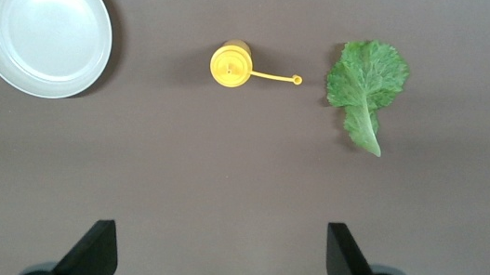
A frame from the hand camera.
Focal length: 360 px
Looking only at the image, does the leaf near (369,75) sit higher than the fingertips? yes
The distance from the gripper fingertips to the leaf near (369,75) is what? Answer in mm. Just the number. 421
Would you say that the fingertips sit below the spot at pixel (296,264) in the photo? no
